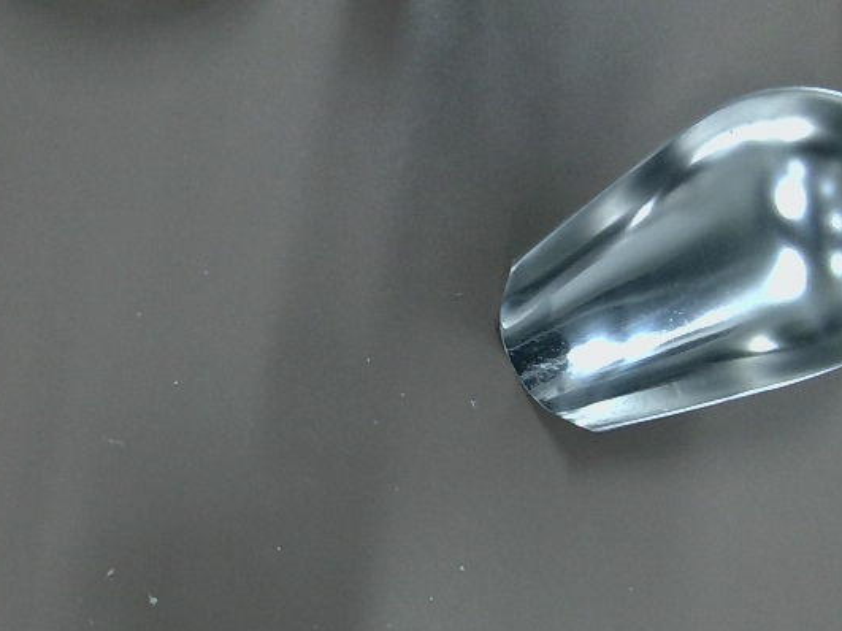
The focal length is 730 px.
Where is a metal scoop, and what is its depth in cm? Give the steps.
Pixel: (712, 263)
Endpoints: (677, 136), (757, 393)
Span in pixels = √((757 - 677)² + (393 - 136)²) = 269 px
Actual span ≈ 10.1 cm
Depth = focal length · actual span / span in pixels = 730 · 10.1 / 269 = 27.4 cm
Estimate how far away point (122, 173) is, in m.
0.29
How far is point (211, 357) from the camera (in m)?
0.29
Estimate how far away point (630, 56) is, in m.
0.30
